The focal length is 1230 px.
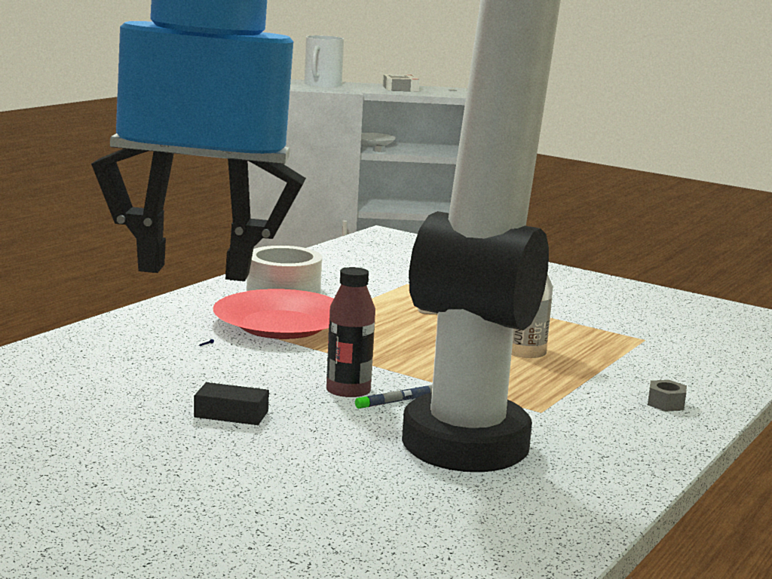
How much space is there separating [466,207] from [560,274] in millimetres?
712

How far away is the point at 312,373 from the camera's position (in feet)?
4.445

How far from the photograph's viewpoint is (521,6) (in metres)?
1.076

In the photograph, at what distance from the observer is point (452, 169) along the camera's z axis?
3108 mm

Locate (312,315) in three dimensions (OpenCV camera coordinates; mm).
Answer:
(-91, 32, 1532)

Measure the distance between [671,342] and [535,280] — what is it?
0.456m

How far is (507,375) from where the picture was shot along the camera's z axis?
115.5 cm

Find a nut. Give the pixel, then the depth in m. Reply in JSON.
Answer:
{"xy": [667, 395], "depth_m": 1.301}

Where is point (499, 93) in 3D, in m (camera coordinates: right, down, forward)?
(0.100, -0.173, 1.087)

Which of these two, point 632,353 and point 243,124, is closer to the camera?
point 243,124

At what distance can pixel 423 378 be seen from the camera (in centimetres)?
135.8

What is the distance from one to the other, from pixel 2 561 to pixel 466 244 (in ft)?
1.541

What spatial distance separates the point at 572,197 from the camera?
5282 millimetres

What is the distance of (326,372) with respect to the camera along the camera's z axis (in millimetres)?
1310

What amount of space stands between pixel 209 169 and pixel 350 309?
4.254m

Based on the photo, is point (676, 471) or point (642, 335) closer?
point (676, 471)

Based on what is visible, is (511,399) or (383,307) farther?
(383,307)

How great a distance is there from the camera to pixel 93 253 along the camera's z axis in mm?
4048
